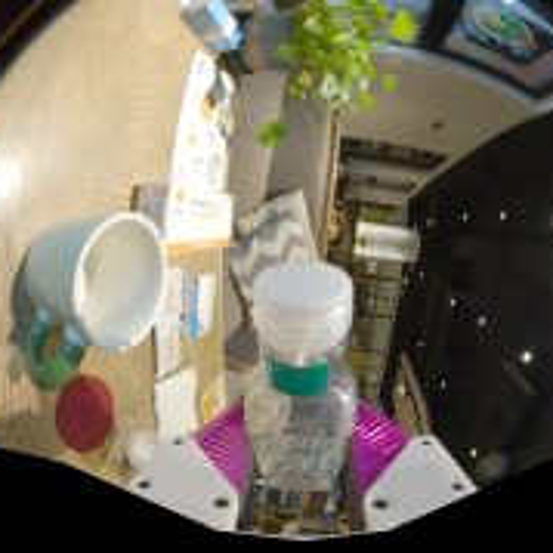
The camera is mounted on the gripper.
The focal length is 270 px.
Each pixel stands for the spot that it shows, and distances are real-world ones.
The estimated distance from the spot at pixel (440, 378) to the spot at pixel (171, 131) is 4.56 m.
The depth of the spot at pixel (400, 498) is 0.05 m.
The estimated depth of the spot at pixel (390, 137) from the camera is 2.81 m.
The distance from the spot at pixel (393, 193) to the spot at pixel (390, 137) is 2.93 m.
Given the spot at pixel (171, 131) and the spot at pixel (440, 378), the farther one from the lens is the spot at pixel (440, 378).
